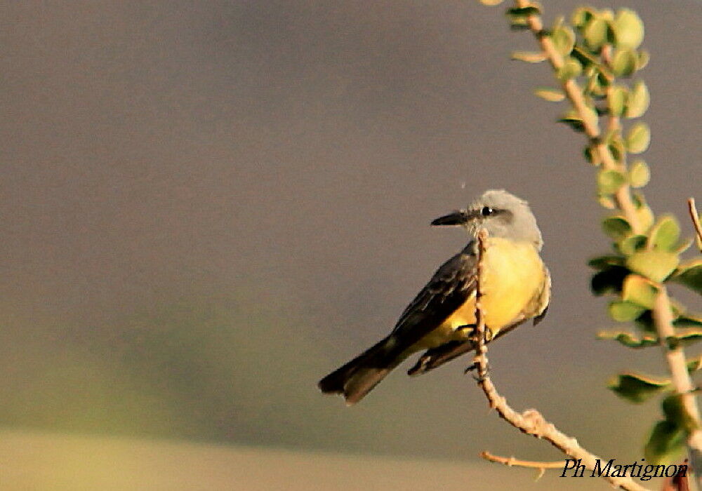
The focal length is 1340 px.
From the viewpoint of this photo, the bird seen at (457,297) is 84.9 cm away.
